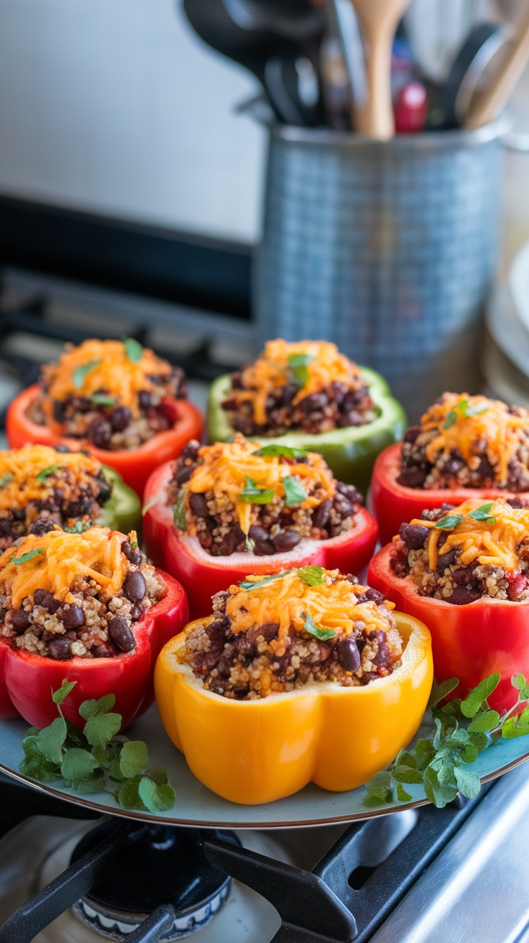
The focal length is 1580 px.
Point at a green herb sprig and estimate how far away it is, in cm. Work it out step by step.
Pixel: (96, 756)
Edges: (30, 728), (174, 798)
Apparent span = sqrt((174 - 30)^2 + (798 - 728)^2) = 160 px
Real span ≈ 5.1 cm
Distance from the camera = focal length * real span / apparent span = 1580 * 5.1 / 160 = 50.4 cm
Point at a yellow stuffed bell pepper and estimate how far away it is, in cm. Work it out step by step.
Pixel: (294, 686)
Edges: (162, 718), (430, 652)
Apparent span = sqrt((430 - 162)^2 + (718 - 652)^2) = 276 px
Real span ≈ 8.9 cm
Distance from the camera = focal length * real span / apparent span = 1580 * 8.9 / 276 = 50.9 cm
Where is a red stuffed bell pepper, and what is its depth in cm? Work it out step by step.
Pixel: (251, 516)
Edges: (144, 517), (369, 516)
Apparent span = sqrt((369 - 144)^2 + (517 - 516)^2) = 225 px
Real span ≈ 8.4 cm
Distance from the camera = focal length * real span / apparent span = 1580 * 8.4 / 225 = 59.0 cm
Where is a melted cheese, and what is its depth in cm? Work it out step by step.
Pixel: (304, 601)
Edges: (226, 605), (392, 607)
Apparent span = sqrt((392 - 226)^2 + (607 - 605)^2) = 166 px
Real span ≈ 5.4 cm
Distance from the camera = focal length * real span / apparent span = 1580 * 5.4 / 166 = 51.4 cm
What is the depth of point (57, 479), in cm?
60.4
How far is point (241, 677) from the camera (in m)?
0.508
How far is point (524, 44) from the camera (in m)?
0.746
